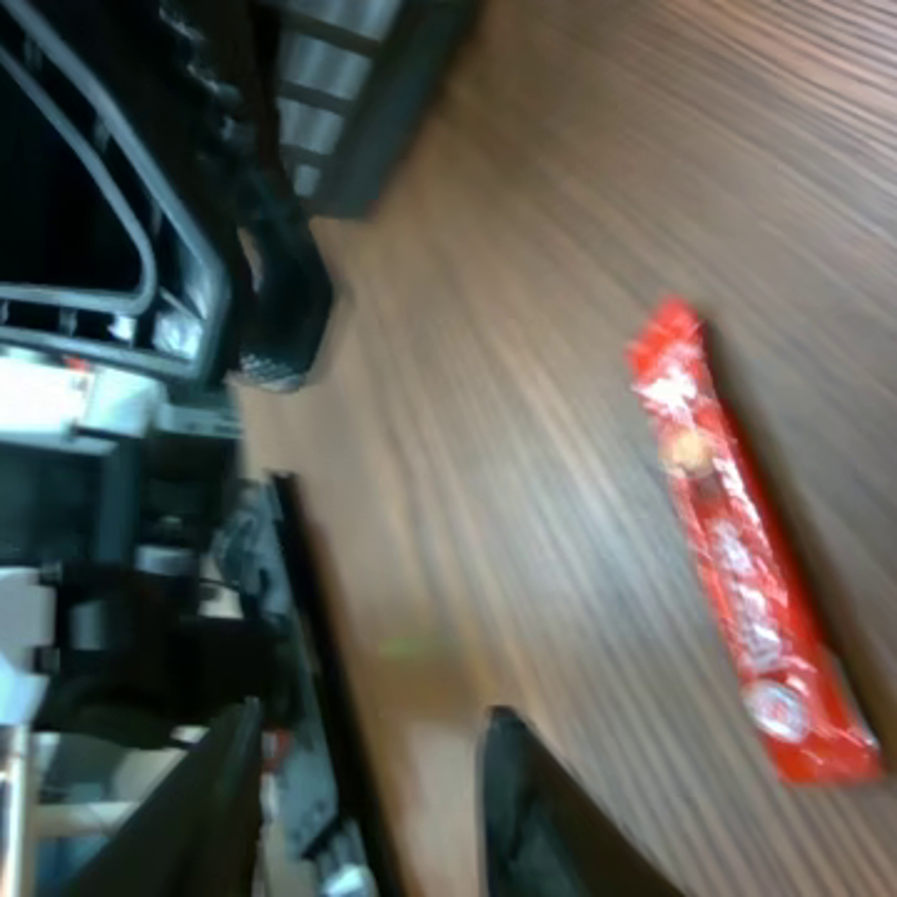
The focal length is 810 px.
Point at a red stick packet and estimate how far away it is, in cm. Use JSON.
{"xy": [818, 738], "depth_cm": 20.9}
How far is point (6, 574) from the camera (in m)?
0.402
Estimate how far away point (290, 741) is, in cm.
45.0
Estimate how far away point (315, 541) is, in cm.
53.3
